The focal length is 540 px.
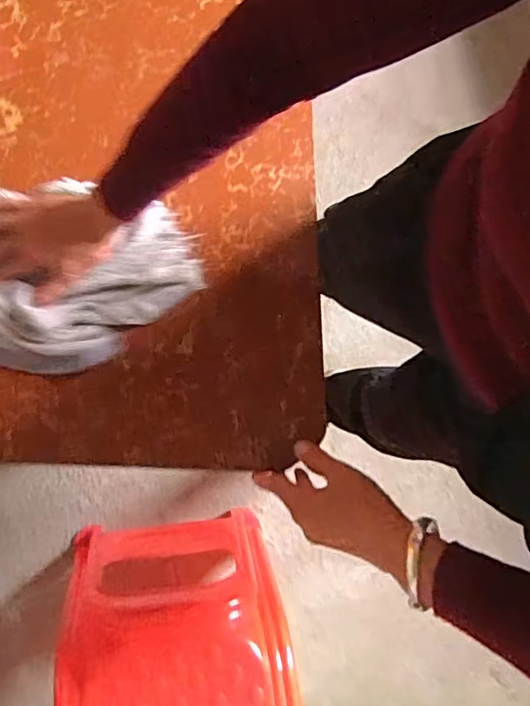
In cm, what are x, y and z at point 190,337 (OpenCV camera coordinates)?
(-7.6, -1.9, 53.8)

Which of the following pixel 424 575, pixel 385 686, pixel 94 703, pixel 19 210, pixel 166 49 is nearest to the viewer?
pixel 424 575

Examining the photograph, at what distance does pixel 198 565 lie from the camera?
2.885ft

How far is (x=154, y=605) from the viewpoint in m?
0.696

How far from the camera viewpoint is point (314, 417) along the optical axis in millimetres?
560

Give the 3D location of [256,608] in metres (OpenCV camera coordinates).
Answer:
(-0.020, 0.295, 0.730)

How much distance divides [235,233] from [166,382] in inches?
6.59

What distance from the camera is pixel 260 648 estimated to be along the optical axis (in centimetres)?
72.1

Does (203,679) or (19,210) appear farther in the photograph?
(203,679)

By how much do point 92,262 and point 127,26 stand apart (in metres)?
0.305

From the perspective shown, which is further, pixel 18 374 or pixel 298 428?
pixel 298 428

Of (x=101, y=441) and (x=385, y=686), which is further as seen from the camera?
(x=385, y=686)

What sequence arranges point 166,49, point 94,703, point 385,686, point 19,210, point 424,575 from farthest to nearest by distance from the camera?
1. point 385,686
2. point 94,703
3. point 166,49
4. point 19,210
5. point 424,575

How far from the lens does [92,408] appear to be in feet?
1.677

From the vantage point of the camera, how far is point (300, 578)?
1.152 m

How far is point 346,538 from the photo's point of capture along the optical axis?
0.456 m

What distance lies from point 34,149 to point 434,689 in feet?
3.796

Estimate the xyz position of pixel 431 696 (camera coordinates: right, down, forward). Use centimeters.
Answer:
(27.8, 58.9, 116.9)

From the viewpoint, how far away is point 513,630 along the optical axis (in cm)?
37.0

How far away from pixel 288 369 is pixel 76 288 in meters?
0.224

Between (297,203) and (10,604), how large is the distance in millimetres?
927

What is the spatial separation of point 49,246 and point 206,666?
0.505 meters

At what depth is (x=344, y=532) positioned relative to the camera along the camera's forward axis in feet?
1.495
